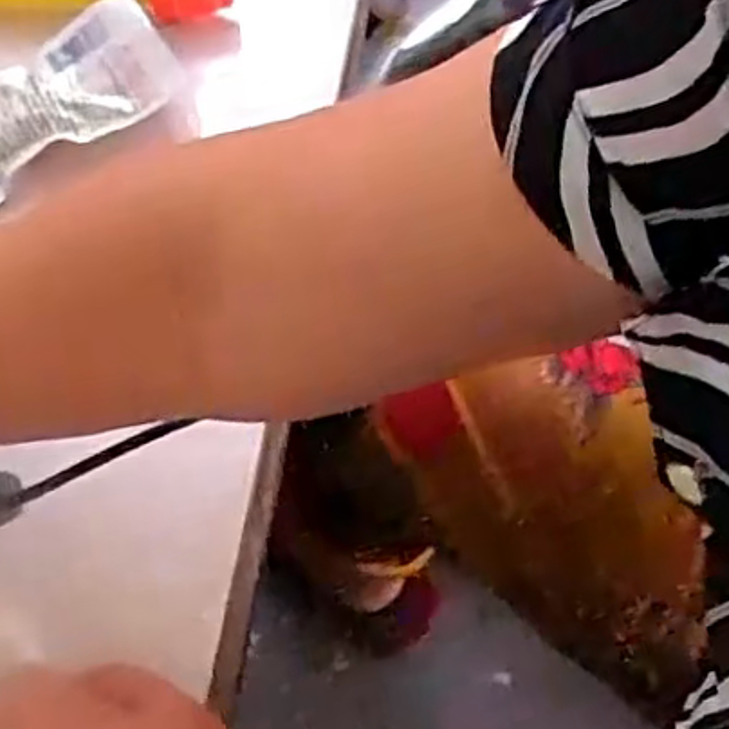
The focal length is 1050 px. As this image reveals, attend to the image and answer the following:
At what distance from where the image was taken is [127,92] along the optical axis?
0.522m

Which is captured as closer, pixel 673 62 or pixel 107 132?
pixel 673 62

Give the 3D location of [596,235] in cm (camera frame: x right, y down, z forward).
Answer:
(5.2, -2.9, 23.9)

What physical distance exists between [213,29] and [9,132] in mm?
129

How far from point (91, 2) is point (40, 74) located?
0.155 ft

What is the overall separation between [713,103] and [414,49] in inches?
32.84

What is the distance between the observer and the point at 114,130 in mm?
512

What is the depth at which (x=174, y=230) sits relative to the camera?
0.308 meters

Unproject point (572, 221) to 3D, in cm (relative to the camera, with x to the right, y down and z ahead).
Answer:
(4.7, -3.3, 23.9)

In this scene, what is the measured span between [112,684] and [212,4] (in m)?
0.363

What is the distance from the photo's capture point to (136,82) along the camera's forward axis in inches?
20.55

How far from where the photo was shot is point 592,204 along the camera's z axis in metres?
0.235

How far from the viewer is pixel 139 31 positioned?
20.60 inches

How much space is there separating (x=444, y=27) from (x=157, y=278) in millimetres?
775

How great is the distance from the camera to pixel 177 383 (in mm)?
322

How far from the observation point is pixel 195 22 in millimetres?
570

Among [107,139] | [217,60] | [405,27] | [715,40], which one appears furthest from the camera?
[405,27]

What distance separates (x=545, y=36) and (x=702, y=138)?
4.7 centimetres

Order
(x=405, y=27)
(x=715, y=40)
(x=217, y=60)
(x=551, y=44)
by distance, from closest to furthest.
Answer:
(x=715, y=40) → (x=551, y=44) → (x=217, y=60) → (x=405, y=27)

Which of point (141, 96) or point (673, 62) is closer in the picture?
point (673, 62)

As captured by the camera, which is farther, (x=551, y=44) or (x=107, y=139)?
(x=107, y=139)

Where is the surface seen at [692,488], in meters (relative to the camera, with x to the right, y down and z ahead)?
(0.078, 0.029, 0.255)

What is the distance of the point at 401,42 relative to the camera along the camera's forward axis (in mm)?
992
